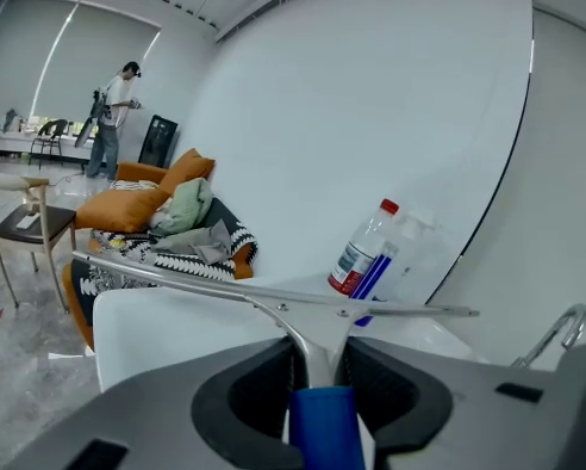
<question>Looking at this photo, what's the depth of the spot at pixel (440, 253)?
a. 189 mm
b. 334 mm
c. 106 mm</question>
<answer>b. 334 mm</answer>
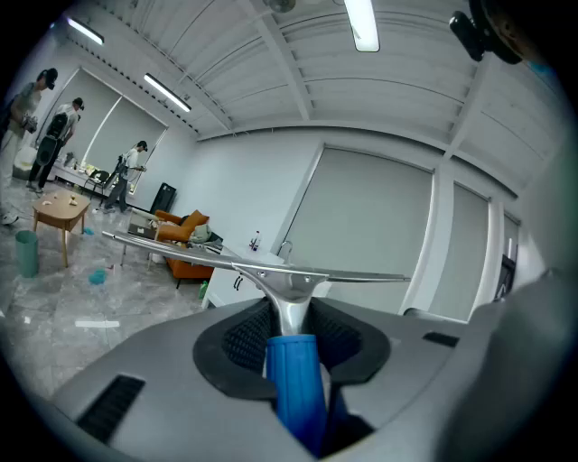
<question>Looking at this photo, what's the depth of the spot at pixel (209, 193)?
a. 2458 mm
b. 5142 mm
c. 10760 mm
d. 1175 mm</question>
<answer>a. 2458 mm</answer>
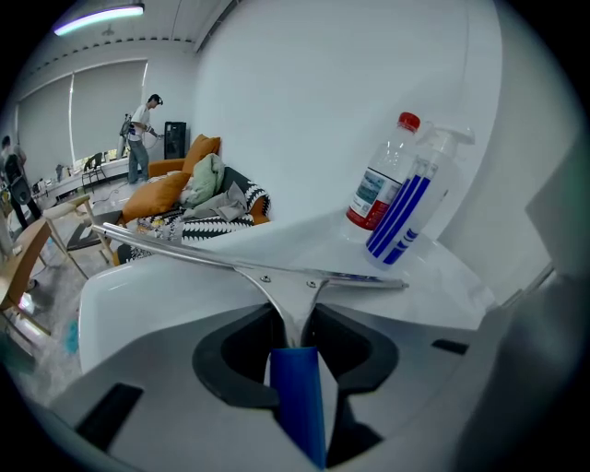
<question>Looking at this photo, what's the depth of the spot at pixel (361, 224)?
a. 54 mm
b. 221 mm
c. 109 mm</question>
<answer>b. 221 mm</answer>
